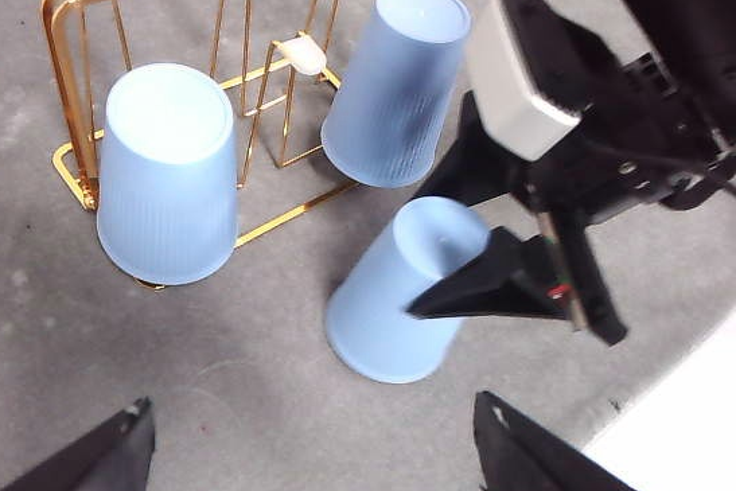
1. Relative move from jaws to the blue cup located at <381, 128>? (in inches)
right by 1.6in, up by 0.7in, forward by 11.2in
